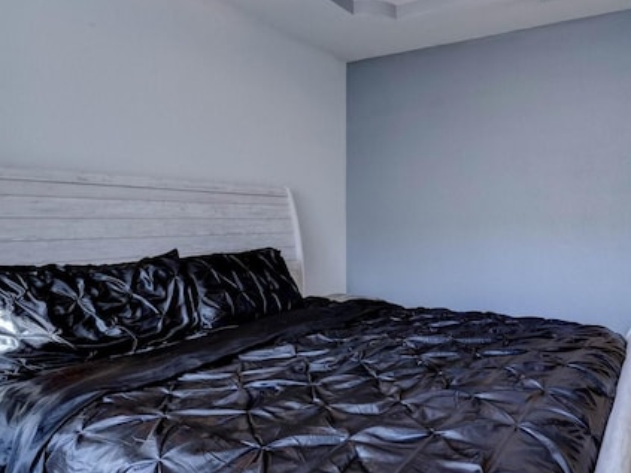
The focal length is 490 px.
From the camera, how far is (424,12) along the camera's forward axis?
3.25 metres

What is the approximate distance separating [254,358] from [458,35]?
2935 mm

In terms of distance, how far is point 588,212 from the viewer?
3.24 metres

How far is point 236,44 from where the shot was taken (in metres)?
3.35

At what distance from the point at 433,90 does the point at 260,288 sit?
2309 mm

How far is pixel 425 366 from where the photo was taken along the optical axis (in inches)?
70.1

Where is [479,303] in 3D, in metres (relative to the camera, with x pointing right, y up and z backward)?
(1.29, -0.53, -3.72)

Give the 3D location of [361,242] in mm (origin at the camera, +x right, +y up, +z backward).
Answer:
(428, -51, -4355)

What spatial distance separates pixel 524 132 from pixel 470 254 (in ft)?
3.37

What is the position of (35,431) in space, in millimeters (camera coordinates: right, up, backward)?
(-768, -539, -1467)

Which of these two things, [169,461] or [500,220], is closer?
[169,461]

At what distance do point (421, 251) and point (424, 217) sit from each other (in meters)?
0.29

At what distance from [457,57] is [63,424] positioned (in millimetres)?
3556

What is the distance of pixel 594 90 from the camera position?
3.18 m

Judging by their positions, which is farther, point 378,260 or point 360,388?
point 378,260

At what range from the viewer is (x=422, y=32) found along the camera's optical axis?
11.7ft

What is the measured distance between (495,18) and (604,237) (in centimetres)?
172

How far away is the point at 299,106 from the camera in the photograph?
12.8 feet

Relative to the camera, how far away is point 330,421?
52.2 inches

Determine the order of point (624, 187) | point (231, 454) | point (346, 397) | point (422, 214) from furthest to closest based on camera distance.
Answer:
point (422, 214) → point (624, 187) → point (346, 397) → point (231, 454)

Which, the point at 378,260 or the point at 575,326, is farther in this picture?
the point at 378,260

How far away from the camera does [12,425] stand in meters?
1.54

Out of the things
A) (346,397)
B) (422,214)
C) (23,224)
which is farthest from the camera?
(422,214)
